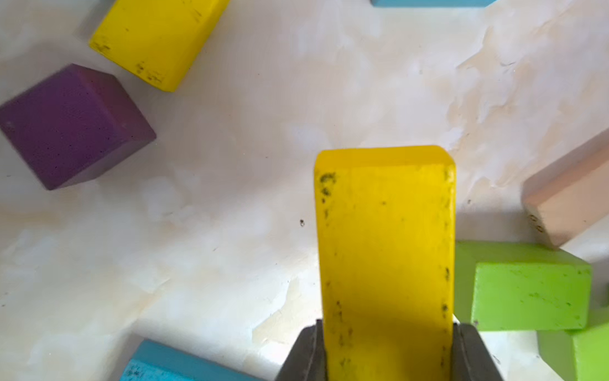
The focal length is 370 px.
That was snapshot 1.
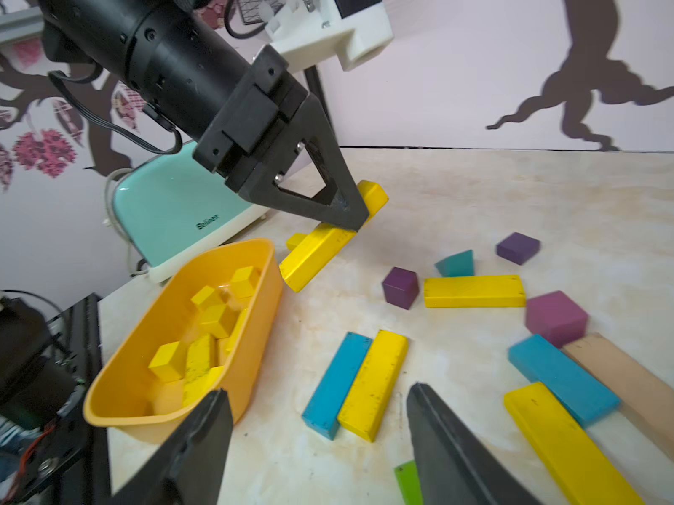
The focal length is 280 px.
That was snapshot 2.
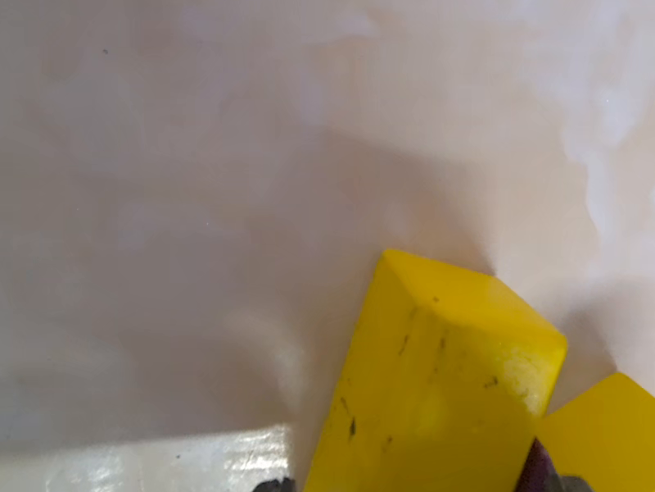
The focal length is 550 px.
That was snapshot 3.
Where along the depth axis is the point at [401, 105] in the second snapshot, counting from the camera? 67.5 centimetres
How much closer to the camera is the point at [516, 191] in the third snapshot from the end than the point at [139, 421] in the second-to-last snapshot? 5.0 centimetres
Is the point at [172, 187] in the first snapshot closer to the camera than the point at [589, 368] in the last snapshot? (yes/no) no
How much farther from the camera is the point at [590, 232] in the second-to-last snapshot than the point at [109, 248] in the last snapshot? 23.6 centimetres
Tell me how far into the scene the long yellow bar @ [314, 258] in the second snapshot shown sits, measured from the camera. 19.1 centimetres
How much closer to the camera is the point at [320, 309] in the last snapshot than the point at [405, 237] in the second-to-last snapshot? 31.6 centimetres
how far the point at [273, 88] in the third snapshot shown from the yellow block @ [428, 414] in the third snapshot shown 5.7 centimetres
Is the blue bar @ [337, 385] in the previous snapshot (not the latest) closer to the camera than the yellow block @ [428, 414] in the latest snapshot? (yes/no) no
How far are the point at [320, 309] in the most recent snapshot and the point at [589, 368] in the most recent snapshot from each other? 6.8 centimetres
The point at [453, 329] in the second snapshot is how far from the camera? 29.1 centimetres
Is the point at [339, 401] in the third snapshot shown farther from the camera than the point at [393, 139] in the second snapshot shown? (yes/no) no
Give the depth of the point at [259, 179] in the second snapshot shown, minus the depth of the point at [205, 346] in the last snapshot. 4.2 centimetres
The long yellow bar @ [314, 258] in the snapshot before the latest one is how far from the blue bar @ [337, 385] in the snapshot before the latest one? 13.2 centimetres
